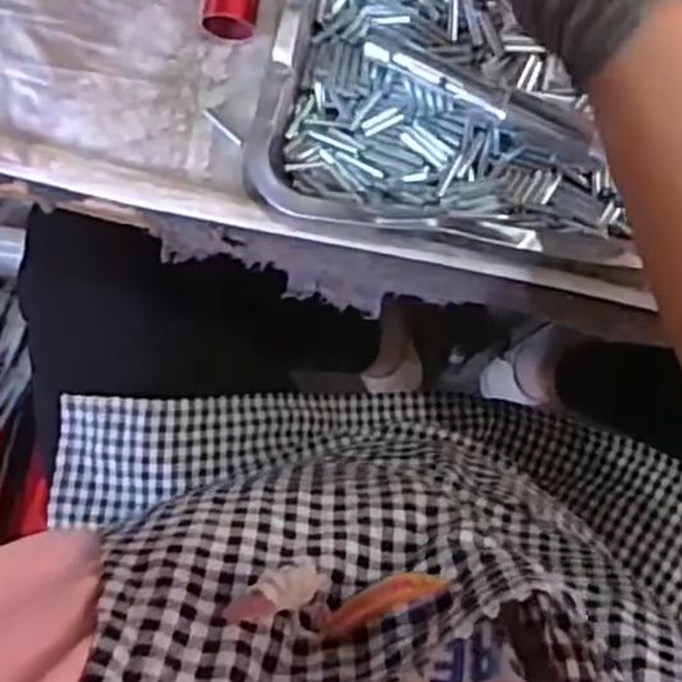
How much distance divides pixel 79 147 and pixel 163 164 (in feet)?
0.153

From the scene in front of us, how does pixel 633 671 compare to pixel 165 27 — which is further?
pixel 165 27

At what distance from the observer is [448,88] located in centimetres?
44.7

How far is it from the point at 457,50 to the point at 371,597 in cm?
31.2

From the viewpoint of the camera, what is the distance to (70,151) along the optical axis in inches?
19.01

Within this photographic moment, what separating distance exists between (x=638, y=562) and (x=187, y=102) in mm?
418

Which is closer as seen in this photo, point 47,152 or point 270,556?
point 270,556

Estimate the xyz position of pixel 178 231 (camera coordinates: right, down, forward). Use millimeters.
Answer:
(-87, -61, 476)

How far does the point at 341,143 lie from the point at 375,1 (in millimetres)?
83

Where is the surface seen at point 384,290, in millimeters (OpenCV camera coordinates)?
(27, -30, 501)

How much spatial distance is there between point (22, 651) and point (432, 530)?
0.153 meters

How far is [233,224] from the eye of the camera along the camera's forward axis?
0.465 m

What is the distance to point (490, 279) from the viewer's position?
457 mm

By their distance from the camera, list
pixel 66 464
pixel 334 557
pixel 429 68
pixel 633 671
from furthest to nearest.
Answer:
pixel 66 464 > pixel 429 68 > pixel 334 557 > pixel 633 671

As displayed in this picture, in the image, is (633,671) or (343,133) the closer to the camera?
(633,671)

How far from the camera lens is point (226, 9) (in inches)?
18.43

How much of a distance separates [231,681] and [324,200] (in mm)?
271

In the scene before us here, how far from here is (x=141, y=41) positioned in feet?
1.597

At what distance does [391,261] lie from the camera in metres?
0.464

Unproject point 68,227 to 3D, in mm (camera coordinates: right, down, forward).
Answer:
(-194, -83, 639)

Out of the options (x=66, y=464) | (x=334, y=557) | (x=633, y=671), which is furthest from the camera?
(x=66, y=464)

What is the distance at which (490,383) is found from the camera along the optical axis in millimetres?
1010

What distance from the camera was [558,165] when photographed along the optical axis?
0.457m
